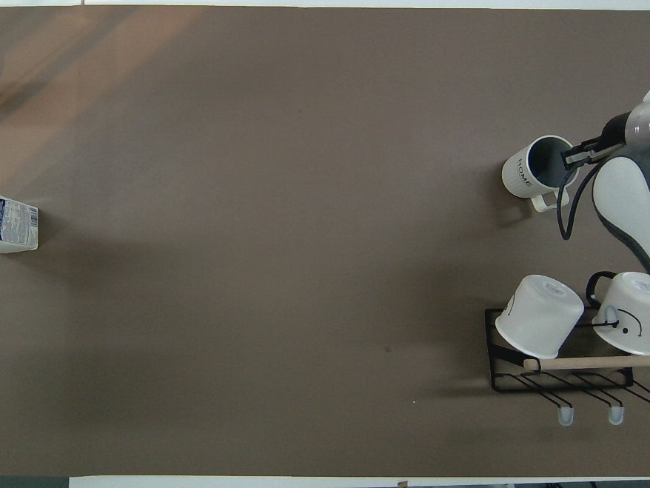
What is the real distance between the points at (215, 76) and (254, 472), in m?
0.66
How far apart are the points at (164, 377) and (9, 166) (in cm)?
44.8
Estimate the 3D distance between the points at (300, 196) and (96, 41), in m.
0.45
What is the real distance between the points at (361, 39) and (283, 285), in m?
0.45
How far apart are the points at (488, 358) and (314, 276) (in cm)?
31.6
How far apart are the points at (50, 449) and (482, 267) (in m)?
0.76
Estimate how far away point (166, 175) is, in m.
0.87
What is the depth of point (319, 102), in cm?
88.1
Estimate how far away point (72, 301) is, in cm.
84.1
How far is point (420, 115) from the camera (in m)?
0.88
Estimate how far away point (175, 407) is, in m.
0.82
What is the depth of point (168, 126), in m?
0.88
